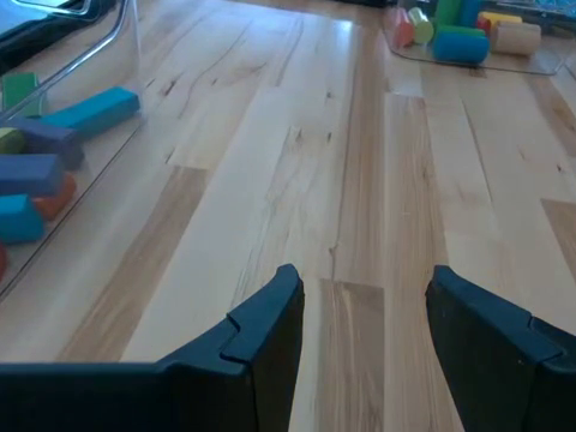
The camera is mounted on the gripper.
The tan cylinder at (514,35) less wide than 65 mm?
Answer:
Yes.
